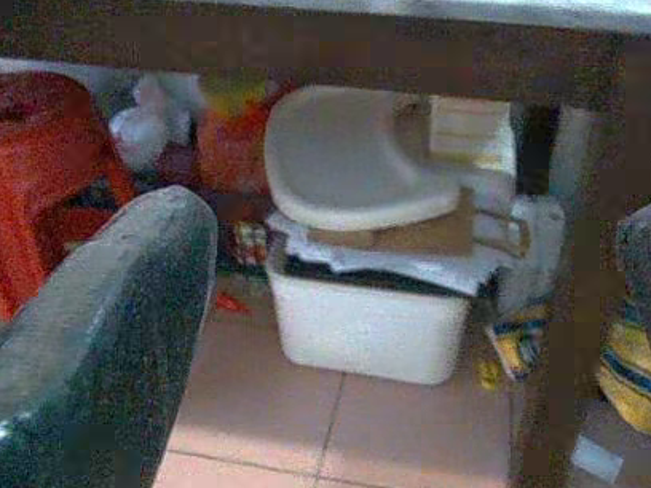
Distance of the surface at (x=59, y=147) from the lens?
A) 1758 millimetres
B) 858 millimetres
B) 858 millimetres

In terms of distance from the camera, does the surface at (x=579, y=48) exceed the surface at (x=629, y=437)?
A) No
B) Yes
A) No

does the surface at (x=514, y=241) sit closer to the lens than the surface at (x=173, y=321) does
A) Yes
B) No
B) No

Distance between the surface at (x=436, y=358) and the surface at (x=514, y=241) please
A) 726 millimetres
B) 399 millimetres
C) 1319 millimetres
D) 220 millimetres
D) 220 millimetres

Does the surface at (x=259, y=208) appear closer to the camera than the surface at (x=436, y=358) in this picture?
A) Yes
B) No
B) No

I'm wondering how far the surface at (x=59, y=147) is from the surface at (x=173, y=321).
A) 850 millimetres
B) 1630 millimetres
A) 850 millimetres

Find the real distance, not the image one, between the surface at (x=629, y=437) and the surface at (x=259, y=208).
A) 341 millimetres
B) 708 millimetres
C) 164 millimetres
B) 708 millimetres

